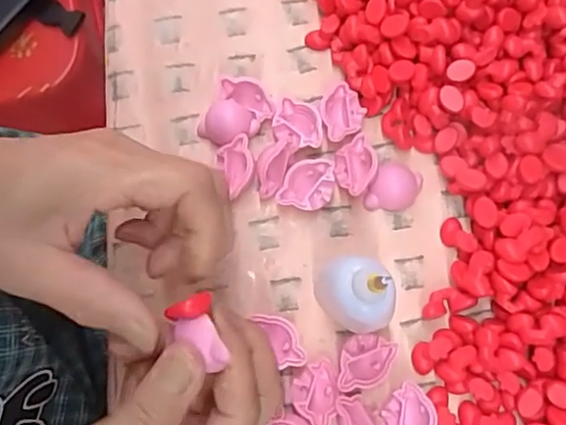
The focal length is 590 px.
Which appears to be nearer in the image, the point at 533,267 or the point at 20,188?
the point at 20,188

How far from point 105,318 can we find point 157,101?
0.556ft

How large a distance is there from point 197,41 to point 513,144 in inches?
8.15

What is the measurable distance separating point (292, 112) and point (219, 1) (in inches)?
3.71

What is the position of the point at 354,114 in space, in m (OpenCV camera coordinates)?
(0.045, -0.061, 0.362)

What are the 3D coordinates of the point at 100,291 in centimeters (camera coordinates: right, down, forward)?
(-7.3, 3.1, 24.5)

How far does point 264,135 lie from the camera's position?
1.205ft

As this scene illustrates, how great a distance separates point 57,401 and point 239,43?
0.24 metres

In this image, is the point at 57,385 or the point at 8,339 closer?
the point at 8,339

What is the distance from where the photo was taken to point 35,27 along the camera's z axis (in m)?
0.66

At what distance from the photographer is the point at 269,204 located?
35.7 cm

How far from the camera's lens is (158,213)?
11.79 inches

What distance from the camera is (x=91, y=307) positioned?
0.801 ft

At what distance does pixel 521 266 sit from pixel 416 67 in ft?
0.43

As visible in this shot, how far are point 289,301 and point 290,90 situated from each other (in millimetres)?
133

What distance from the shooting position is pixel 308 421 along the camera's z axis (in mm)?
313

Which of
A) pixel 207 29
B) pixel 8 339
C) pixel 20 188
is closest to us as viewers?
pixel 20 188

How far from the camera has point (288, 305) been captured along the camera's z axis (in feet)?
1.13

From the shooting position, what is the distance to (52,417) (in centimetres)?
33.1

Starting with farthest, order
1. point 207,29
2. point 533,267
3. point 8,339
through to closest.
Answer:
point 207,29 → point 533,267 → point 8,339

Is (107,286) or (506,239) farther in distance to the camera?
(506,239)

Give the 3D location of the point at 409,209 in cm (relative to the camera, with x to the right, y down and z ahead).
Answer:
(7.7, -0.3, 35.7)

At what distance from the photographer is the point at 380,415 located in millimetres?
325
